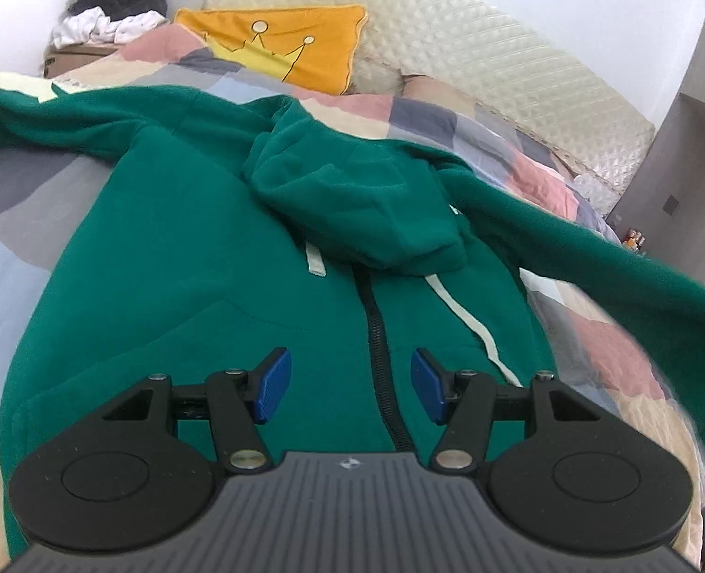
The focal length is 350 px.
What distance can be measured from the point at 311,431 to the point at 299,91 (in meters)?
0.80

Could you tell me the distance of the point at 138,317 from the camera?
18.8 cm

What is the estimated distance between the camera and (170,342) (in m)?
0.18

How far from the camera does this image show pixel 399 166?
46.3 cm

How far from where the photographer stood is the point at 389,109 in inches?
30.95

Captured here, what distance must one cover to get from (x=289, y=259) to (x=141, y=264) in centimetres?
12.0

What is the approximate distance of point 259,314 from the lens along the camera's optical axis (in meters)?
0.23

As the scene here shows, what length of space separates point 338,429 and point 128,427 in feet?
0.49

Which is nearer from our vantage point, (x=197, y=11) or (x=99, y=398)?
(x=99, y=398)

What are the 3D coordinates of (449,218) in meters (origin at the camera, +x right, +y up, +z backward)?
(0.113, 0.079, -0.395)

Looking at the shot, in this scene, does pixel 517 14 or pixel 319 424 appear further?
pixel 517 14

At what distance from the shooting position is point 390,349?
0.26 metres

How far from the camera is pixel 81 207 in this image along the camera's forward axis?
0.850 feet

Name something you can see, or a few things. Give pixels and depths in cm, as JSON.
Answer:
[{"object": "orange crown pillow", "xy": [282, 47], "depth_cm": 82.4}, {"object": "large green zip hoodie", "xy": [202, 261], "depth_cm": 24.2}, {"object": "quilted cream headboard", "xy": [492, 65], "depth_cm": 94.5}]

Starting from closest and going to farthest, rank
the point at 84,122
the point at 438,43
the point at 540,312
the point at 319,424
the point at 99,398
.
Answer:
the point at 99,398
the point at 319,424
the point at 84,122
the point at 540,312
the point at 438,43

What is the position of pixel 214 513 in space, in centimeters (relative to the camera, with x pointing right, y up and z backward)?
(-2.3, -3.8, -4.6)

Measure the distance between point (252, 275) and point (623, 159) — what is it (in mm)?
1521

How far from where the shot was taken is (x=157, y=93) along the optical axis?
0.35 metres
